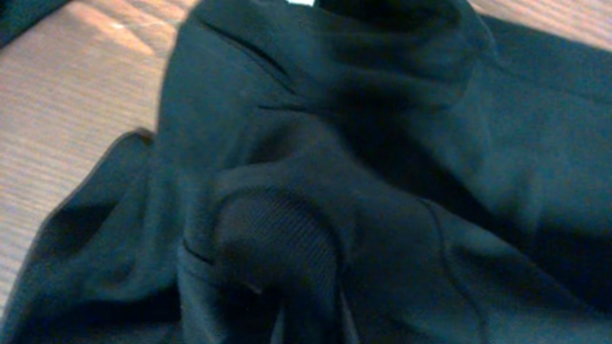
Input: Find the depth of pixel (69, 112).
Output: 0.173 m
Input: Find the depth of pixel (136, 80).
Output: 0.177 m
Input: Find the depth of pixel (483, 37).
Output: 0.189 m
